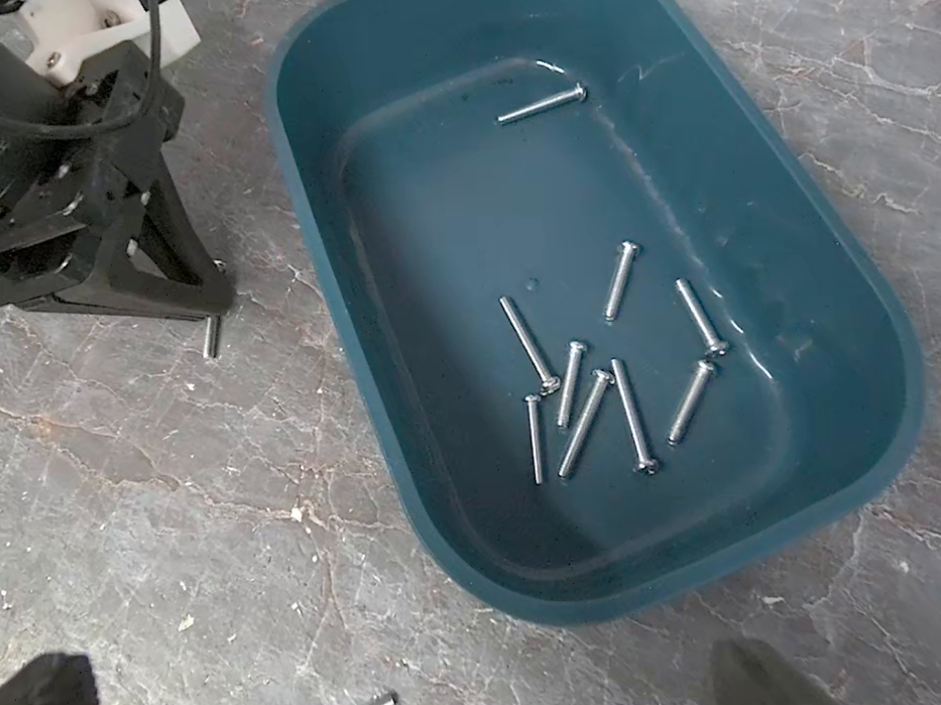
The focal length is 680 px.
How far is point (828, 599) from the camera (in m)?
0.24
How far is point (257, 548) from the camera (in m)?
0.27
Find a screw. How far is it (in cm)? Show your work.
Location: (706, 368)
Edge pixels: (668, 443), (709, 360)
Size in the image = √((709 - 668)² + (443 - 360)²) = 93 px
True size ≈ 3.6 cm
Distance = focal length · true size / size in the image = 680 · 3.6 / 93 = 26.3 cm
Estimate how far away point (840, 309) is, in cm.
22.8
